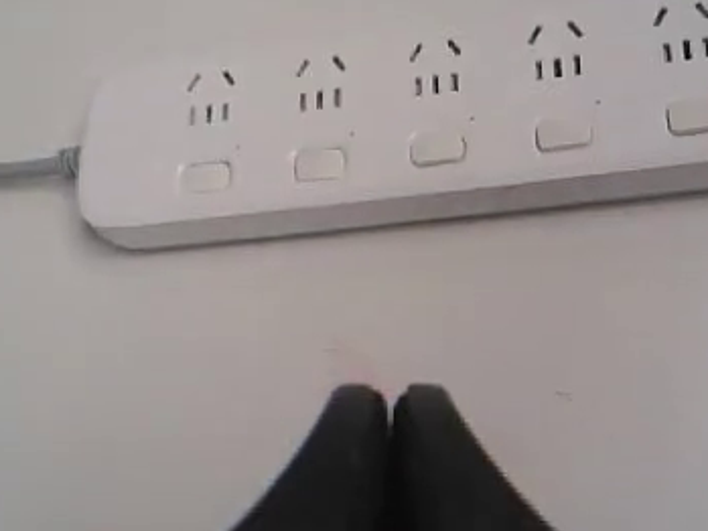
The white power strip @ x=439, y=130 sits 32.2 centimetres from the camera.
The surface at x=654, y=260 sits 31.7 centimetres from the camera.
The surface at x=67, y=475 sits 34.1 centimetres from the camera.
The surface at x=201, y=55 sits 35.8 centimetres from the camera.
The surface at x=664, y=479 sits 29.3 centimetres from the camera.
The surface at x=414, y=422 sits 10.5 centimetres from the camera.
